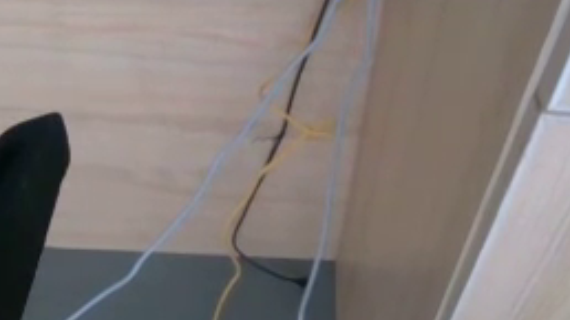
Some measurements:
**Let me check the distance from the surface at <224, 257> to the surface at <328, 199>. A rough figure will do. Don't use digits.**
Twenty-three centimetres.

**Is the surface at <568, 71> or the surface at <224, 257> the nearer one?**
The surface at <568, 71>.

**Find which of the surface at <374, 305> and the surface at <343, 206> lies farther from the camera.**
The surface at <343, 206>.

